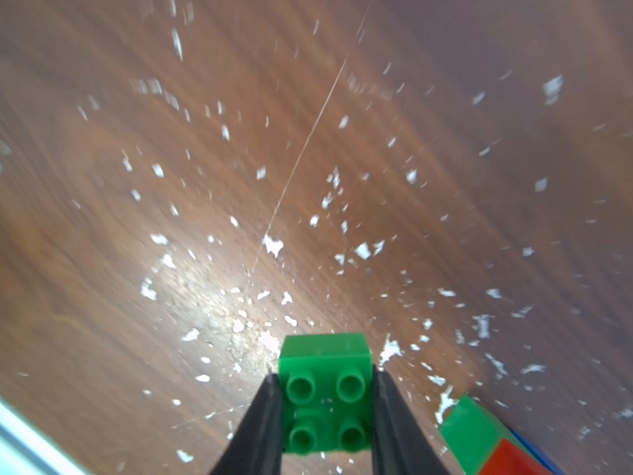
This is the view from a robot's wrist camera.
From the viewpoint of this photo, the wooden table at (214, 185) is 176 millimeters away.
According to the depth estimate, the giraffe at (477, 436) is 165 millimeters from the camera.
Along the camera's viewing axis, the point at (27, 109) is 169 millimeters out.
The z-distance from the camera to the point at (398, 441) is 64 millimeters.
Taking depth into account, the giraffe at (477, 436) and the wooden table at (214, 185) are 224 millimeters apart.
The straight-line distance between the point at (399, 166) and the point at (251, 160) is 99 millimeters.
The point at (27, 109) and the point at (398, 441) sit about 257 millimeters from each other.
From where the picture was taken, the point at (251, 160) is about 176 millimeters away.
